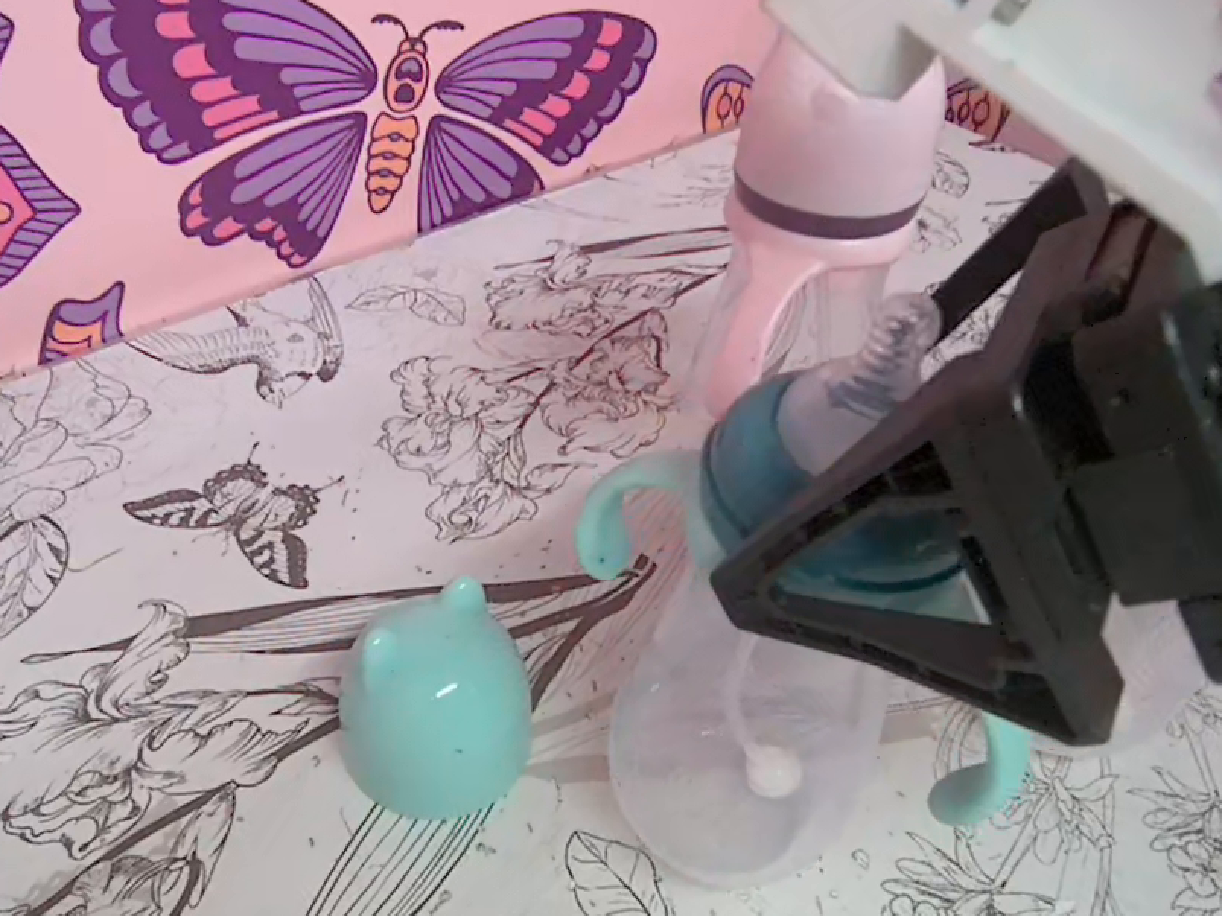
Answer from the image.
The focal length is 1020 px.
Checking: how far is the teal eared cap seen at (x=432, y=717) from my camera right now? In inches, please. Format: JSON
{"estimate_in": 12.9}
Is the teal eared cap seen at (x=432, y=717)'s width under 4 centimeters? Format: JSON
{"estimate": false}
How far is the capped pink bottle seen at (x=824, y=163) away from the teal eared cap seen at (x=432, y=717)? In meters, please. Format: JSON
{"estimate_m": 0.216}
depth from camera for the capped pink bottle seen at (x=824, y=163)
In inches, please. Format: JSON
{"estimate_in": 13.5}
